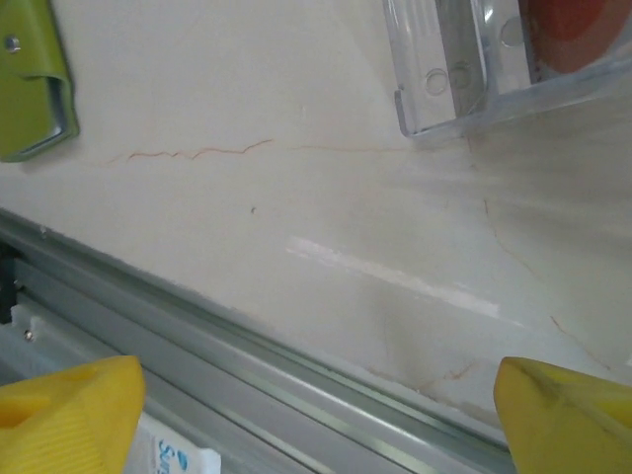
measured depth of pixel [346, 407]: 17 cm
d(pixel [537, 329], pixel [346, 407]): 8 cm
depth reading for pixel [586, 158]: 11 cm
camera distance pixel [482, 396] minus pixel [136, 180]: -7 cm
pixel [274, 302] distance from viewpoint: 18 cm
